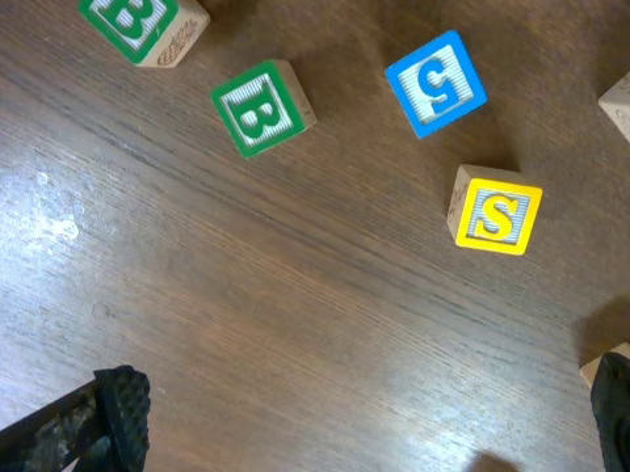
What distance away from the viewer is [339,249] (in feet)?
0.726

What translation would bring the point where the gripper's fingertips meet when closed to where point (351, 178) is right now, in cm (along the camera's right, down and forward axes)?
(0.9, -6.2, 11.2)

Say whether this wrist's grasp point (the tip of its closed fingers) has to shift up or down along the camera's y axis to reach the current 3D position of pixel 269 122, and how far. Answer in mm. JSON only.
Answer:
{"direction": "up", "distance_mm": 79}

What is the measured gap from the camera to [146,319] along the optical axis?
0.257 metres

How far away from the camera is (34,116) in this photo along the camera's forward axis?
22.4cm

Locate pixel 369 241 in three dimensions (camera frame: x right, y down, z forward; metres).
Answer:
(0.028, 0.003, 0.217)

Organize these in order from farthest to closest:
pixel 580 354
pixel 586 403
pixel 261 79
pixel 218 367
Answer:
pixel 218 367 > pixel 580 354 > pixel 261 79 > pixel 586 403

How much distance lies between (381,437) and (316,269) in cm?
12.0

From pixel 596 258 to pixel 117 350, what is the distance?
0.275 m

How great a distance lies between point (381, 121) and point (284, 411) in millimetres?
183

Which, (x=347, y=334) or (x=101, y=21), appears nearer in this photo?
(x=101, y=21)

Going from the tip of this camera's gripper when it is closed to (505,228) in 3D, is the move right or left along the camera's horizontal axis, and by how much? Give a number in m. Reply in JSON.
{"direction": "right", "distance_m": 0.071}

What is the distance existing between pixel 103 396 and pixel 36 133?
19.5 centimetres

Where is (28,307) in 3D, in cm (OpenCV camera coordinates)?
(-16.9, 4.2, 26.8)

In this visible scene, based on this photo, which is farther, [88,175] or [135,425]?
[88,175]

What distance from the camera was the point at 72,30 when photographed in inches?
8.08

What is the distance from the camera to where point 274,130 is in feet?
0.572

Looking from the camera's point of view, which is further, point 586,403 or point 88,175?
point 88,175

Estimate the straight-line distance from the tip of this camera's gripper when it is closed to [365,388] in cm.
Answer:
16.6

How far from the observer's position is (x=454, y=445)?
0.254 meters

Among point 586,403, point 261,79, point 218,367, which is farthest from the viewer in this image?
point 218,367

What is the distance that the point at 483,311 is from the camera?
220mm

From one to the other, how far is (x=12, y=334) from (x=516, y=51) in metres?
0.322

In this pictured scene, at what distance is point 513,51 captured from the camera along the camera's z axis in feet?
0.573

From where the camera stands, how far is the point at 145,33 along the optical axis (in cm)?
17.0

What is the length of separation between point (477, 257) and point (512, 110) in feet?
0.239

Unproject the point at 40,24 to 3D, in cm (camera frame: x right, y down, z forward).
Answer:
(-12.5, -9.7, 20.7)
